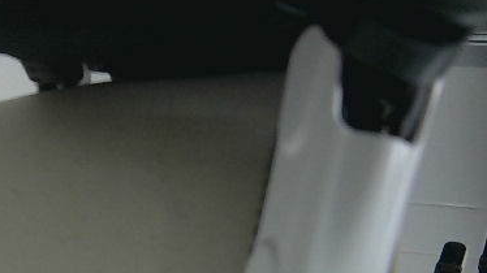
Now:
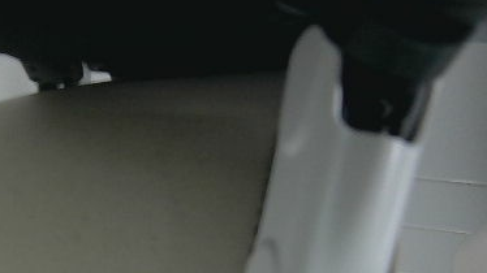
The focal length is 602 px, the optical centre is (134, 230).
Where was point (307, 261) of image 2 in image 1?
moved
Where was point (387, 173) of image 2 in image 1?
on the gripper
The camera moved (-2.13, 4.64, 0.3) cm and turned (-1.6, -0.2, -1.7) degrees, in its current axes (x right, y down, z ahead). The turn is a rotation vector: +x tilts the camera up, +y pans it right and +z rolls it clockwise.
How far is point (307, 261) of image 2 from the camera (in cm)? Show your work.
Same point in image 1: it moved, so can't triangulate
Estimated depth ≈ 8.0 cm
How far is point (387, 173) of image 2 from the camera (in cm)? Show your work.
Same point in image 1: it moves with the camera, so can't triangulate
Estimated depth ≈ 7.6 cm
